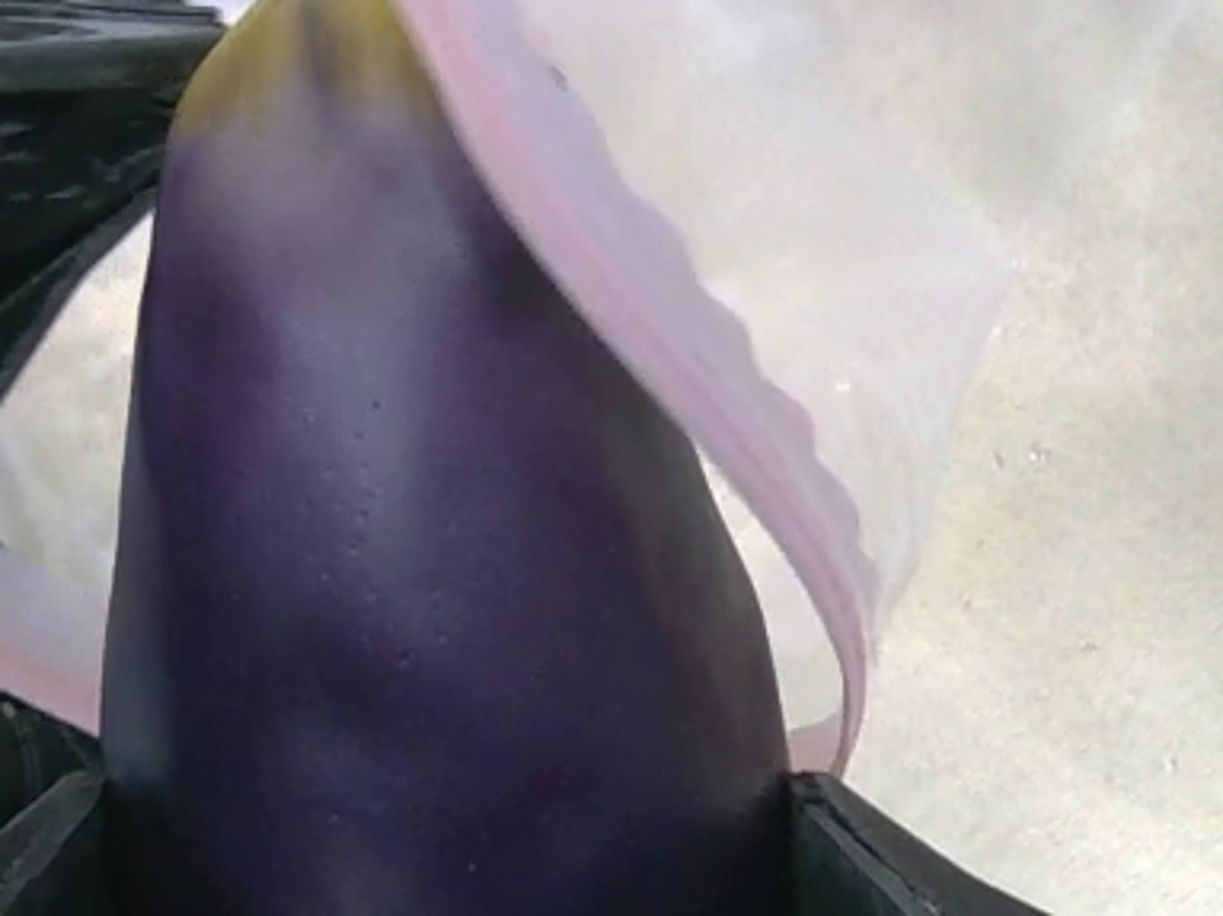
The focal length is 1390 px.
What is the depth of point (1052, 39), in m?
0.270
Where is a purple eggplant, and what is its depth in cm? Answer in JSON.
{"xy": [448, 754], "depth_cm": 11.6}
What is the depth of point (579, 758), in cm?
11.7
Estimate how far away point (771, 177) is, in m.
0.301
